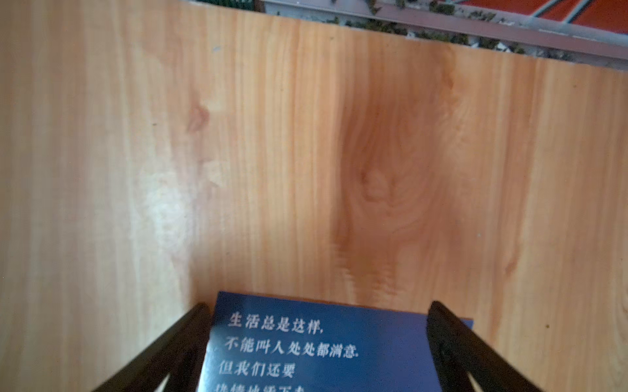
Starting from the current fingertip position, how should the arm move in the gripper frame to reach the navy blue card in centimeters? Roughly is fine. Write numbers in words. left two centimetres; down two centimetres; back zero centimetres
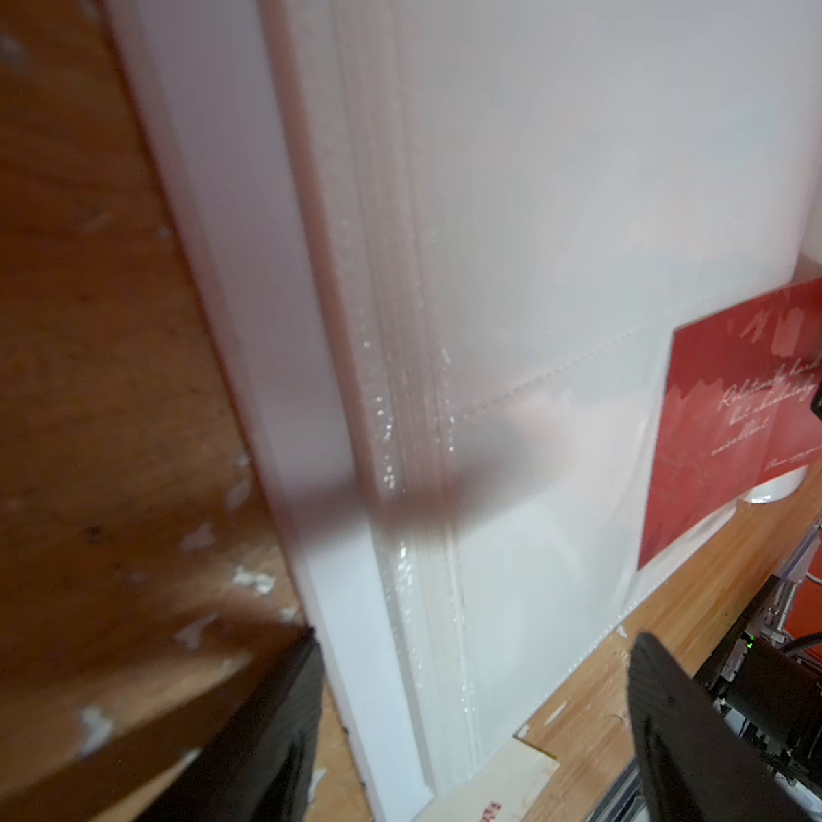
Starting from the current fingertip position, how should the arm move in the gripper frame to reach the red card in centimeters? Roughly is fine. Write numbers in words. right nine centimetres; up three centimetres; forward eight centimetres
